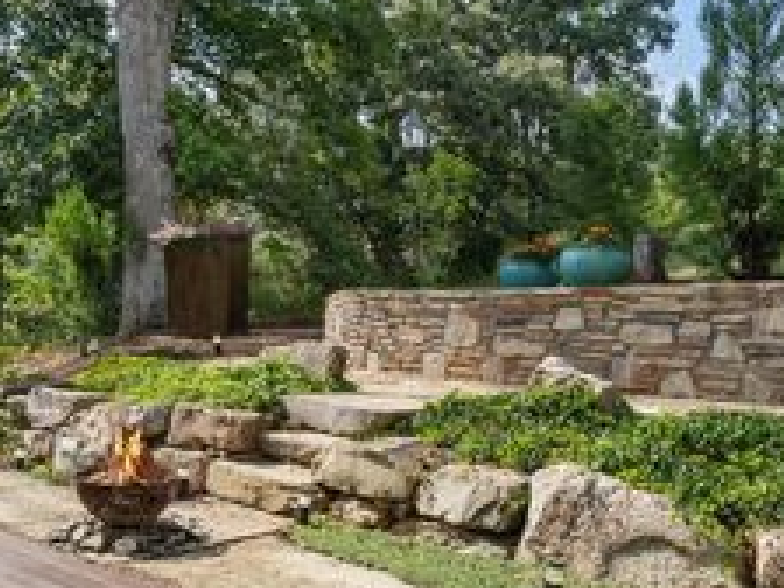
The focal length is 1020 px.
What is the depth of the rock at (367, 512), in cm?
518.0
